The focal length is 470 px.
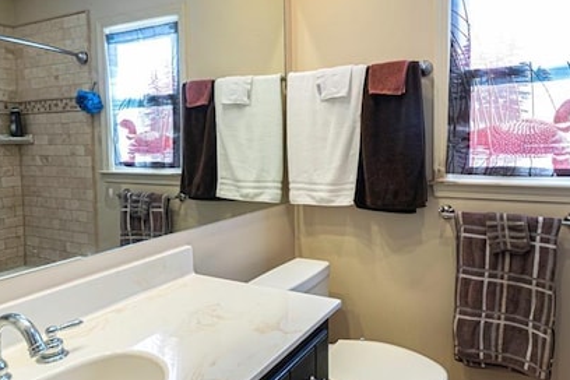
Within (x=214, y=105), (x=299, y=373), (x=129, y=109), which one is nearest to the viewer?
(x=299, y=373)

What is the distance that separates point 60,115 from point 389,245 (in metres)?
1.38

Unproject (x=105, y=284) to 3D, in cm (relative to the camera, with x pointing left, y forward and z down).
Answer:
(49, 133, 26)

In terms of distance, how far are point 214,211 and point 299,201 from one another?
430 millimetres

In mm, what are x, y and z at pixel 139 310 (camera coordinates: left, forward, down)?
(401, 1313, 337)

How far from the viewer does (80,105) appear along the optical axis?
1318 mm

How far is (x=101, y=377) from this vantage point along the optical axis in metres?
1.05

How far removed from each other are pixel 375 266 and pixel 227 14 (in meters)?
1.23

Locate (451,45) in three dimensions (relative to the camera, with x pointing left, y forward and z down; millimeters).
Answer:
(-688, 1893, -591)

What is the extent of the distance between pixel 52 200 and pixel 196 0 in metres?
0.88

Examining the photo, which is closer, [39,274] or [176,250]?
[39,274]

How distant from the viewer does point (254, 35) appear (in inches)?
80.2

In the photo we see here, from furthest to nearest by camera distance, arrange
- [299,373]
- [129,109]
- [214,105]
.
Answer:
1. [214,105]
2. [129,109]
3. [299,373]

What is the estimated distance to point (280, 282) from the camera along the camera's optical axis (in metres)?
1.82

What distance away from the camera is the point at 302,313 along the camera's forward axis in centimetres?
125

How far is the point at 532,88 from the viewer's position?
5.76 ft

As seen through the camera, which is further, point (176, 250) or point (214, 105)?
point (214, 105)

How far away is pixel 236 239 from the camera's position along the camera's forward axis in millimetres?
1934

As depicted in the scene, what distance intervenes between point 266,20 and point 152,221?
1061 millimetres

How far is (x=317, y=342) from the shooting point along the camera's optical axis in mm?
1215

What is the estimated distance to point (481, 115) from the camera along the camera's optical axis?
1.87 m

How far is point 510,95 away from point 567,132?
0.85ft
